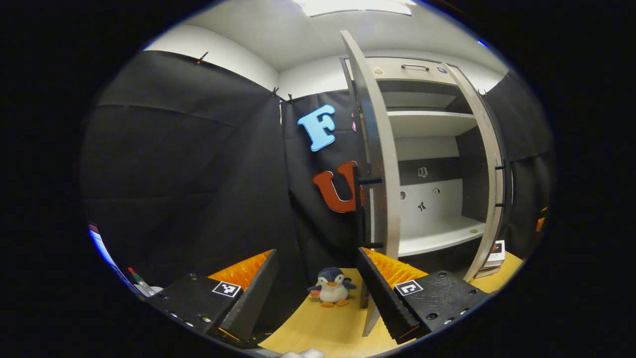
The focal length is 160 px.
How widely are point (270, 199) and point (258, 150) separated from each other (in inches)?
13.01

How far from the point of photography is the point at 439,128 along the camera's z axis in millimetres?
450

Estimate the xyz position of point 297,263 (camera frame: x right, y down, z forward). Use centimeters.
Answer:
(-18.0, 70.8, 107.4)

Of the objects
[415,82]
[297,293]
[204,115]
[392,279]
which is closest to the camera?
[392,279]

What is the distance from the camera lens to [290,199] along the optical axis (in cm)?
109.4

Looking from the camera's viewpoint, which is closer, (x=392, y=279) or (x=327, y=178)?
(x=392, y=279)

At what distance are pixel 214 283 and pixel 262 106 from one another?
102.4cm

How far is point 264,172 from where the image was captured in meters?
0.89

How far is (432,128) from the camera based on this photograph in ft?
1.50

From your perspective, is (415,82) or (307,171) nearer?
(415,82)

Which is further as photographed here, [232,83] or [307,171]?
[307,171]

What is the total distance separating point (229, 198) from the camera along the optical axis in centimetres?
65.0

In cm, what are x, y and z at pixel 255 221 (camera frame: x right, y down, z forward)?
(-35.4, 23.9, 78.6)

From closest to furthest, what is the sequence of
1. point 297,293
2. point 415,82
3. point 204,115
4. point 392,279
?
point 392,279, point 415,82, point 204,115, point 297,293

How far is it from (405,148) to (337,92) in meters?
0.74

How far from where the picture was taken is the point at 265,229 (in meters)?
0.85

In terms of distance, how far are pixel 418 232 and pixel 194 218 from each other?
88.5 centimetres

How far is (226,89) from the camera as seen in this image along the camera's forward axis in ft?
1.82

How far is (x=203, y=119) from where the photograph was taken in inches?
19.01

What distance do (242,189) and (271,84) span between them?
1.42 m

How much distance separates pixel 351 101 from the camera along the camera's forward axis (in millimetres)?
405

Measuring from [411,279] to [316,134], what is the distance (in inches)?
42.27

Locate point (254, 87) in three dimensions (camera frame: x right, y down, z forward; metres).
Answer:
(-0.401, -0.640, 0.736)
